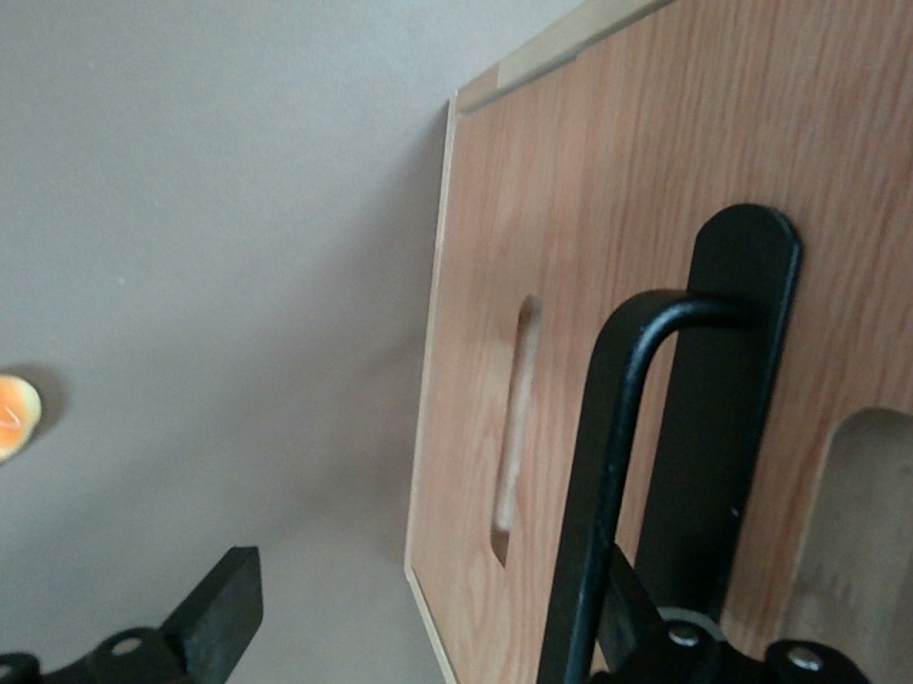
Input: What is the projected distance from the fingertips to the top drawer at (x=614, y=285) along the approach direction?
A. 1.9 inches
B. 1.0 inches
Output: B
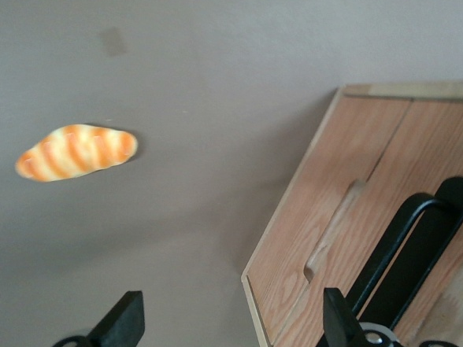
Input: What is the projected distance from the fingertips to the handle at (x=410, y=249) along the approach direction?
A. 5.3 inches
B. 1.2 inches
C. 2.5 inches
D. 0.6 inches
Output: C
